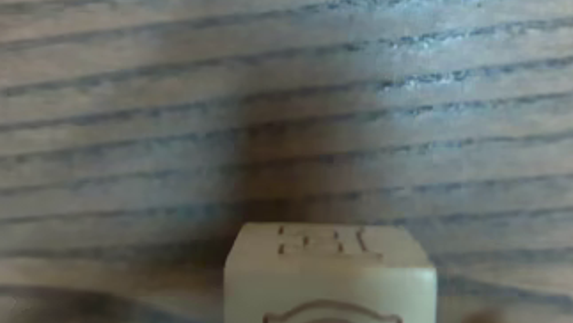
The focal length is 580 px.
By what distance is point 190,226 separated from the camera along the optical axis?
0.111 metres

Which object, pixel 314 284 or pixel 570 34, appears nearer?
pixel 314 284

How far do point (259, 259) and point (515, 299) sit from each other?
55mm

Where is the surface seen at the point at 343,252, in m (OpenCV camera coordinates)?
(0.009, 0.014, 0.089)

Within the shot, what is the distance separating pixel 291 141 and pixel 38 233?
2.07 inches

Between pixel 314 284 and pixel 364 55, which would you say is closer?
pixel 314 284

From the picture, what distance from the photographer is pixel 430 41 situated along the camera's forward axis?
0.107 meters

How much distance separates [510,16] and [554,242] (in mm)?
43

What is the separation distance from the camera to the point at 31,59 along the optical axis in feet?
0.360

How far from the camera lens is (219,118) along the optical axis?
10.9 cm

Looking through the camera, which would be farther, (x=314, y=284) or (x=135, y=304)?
(x=135, y=304)

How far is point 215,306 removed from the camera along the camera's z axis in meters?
0.113

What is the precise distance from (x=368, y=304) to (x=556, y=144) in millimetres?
53

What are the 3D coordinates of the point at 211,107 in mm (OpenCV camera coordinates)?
(-14, -10, 109)

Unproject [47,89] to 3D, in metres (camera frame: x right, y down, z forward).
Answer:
(-0.046, -0.014, 0.110)

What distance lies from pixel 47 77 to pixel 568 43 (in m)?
0.098

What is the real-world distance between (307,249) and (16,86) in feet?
0.211

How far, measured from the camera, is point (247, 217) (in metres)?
0.111

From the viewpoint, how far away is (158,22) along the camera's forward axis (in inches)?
4.26

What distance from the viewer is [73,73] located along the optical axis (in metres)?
0.110

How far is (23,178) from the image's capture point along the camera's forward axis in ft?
0.367
